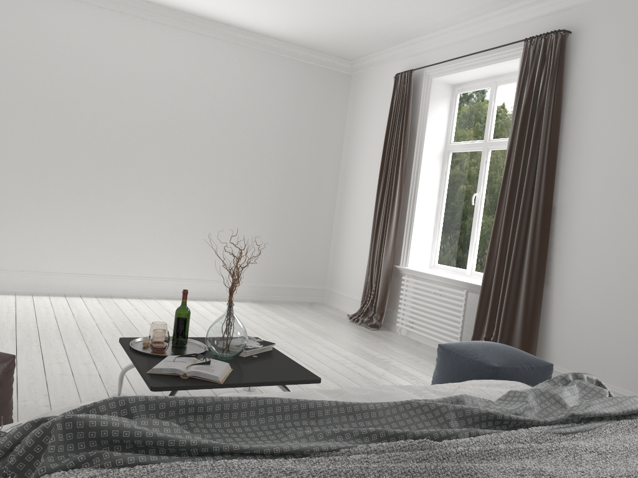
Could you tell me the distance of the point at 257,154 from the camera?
21.0 ft

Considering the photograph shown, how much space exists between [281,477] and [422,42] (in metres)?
5.34

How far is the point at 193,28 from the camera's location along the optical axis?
5897 millimetres

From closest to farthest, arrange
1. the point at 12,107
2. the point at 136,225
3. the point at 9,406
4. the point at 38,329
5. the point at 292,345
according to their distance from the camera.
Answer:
the point at 9,406 < the point at 38,329 < the point at 292,345 < the point at 12,107 < the point at 136,225

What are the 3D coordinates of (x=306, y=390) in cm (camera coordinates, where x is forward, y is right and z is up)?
(186, -4, -51)

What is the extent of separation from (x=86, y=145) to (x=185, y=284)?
1.77 metres

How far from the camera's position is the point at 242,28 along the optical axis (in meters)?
6.06

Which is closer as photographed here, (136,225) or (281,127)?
(136,225)

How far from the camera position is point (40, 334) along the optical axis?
3.99 meters

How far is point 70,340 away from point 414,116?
386cm

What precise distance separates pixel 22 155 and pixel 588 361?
517 centimetres

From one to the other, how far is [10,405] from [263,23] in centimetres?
465

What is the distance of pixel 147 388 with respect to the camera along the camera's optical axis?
3.15 m

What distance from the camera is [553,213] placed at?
164 inches

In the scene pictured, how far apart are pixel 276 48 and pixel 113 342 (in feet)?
12.8

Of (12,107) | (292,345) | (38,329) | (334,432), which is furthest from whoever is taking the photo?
(12,107)

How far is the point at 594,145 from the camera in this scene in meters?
3.93

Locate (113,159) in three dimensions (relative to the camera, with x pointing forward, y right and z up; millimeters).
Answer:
(5657, -2102, 820)

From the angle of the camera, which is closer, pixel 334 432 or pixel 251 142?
pixel 334 432

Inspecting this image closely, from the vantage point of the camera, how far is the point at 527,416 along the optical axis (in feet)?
5.62

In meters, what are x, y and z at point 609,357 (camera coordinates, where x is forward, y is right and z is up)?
(3.70, 1.94, -0.79)

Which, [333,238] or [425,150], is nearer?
[425,150]

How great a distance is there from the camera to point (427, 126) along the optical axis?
18.5 feet
